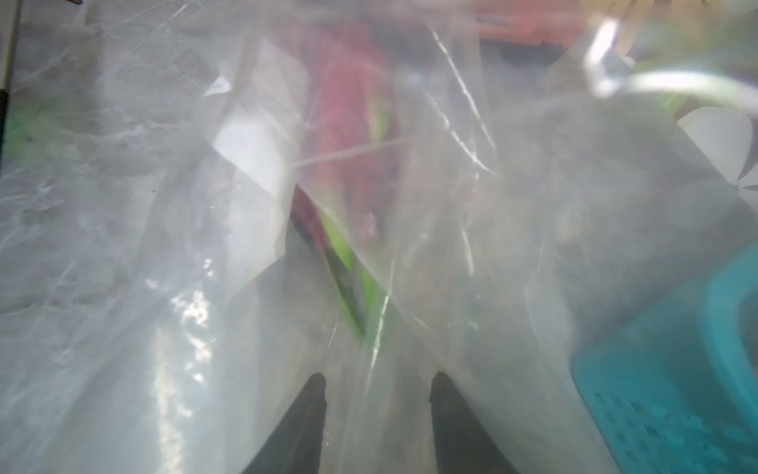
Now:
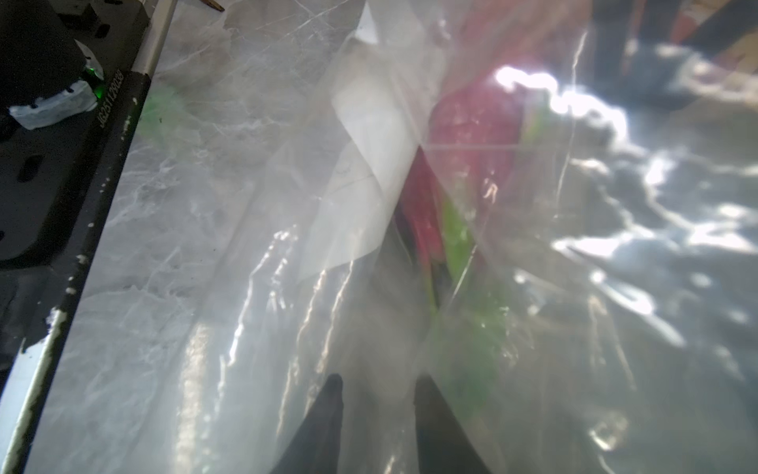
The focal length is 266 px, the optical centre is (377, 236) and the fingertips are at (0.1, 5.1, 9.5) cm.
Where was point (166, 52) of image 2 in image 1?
[20, 61]
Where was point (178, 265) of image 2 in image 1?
[76, 278]
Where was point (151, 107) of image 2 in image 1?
[15, 126]
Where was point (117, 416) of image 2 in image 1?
[39, 410]
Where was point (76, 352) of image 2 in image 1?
out of view
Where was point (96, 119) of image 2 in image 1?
out of view
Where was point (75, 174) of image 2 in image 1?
out of view
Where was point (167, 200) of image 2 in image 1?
[53, 219]
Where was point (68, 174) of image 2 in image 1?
out of view
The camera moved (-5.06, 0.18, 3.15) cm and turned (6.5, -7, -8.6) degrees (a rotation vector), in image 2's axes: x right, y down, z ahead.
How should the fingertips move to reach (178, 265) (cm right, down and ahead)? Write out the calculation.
Match in image 1: (76, 278)
Lens distortion: small
Without the rotation = (76, 278) rotated by (-6.5, 7, 8.6) degrees = (133, 264)
Disparity in x = 133 - 178 = -45 px
Pixels from centre = 133 - 377 = -244 px
Depth = (focal length · move right - pixels from centre · move ahead) / disparity = (266 · (-5.06) - (-244) · 3.15) / (-45) = (-1345.96 - (-768.6)) / (-45) = -577.36 / (-45) = 12.8 cm
Right of the camera = (x - centre x) · depth / focal length = (178 - 377) · 12.8 / 266 = -9.6 cm
Down from the camera = (y - centre y) · depth / focal length = (265 - 236) · 12.8 / 266 = 1.4 cm
From the fingertips = (right, down, depth) - fingertips = (-9.6, 1.4, 12.8) - (0.1, 5.1, 9.5) = (-9.7, -3.7, 3.3) cm
Between the fingers? no
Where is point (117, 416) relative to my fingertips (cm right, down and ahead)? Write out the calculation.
Match in image 1: (39, 410)
Lens distortion: small, but non-square pixels can throw off triangulation
Estimated depth ≈ 10.2 cm
Right of the camera ≈ -10.0 cm
Down from the camera ≈ 6.5 cm
From the fingertips = (right, down, depth) - fingertips = (-10.0, 6.5, 10.2) - (0.1, 5.1, 9.5) = (-10.1, 1.4, 0.7) cm
Between the fingers? no
